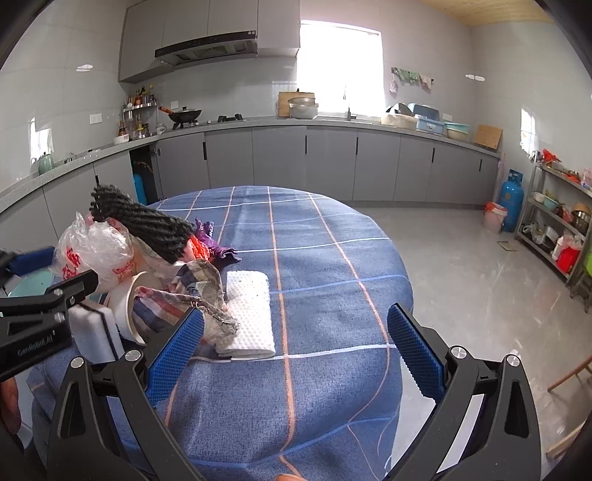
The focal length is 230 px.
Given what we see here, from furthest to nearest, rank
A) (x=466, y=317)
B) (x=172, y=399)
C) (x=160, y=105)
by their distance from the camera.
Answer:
(x=160, y=105), (x=466, y=317), (x=172, y=399)

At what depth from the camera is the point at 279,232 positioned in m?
0.38

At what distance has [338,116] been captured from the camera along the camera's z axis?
2117 mm

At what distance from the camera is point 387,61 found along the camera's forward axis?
1.80 metres

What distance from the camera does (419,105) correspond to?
1.90 metres

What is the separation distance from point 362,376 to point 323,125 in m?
1.84

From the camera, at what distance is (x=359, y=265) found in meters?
0.29

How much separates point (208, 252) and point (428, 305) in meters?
1.15

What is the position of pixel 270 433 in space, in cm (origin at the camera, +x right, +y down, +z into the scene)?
(-1.5, 12.3, 10.9)

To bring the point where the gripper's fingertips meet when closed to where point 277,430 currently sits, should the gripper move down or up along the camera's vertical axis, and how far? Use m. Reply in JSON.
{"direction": "down", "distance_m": 0.086}

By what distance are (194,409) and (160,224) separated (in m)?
0.16

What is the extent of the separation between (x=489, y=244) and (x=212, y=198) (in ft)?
7.31

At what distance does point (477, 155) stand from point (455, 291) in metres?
1.92

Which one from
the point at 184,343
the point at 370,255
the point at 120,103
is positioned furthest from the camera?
the point at 120,103

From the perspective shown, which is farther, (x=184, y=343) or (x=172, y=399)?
(x=172, y=399)

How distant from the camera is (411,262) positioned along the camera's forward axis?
1347mm

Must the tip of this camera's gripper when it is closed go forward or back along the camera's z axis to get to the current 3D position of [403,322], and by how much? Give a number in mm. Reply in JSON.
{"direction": "back", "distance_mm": 38}

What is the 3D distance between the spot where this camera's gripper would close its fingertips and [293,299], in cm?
11.1

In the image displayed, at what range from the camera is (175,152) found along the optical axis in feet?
5.32

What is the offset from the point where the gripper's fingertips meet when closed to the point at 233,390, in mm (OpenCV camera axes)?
(-45, 73, 11)

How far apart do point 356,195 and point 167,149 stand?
5.654 feet

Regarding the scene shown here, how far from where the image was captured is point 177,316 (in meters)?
0.15

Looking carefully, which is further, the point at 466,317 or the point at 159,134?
the point at 159,134

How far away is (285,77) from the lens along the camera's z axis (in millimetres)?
1870

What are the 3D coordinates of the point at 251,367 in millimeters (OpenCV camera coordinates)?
(-33, 100, 161)

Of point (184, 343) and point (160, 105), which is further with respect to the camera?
point (160, 105)

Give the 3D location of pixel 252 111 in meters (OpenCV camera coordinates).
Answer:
(-0.403, -1.322, 2.013)
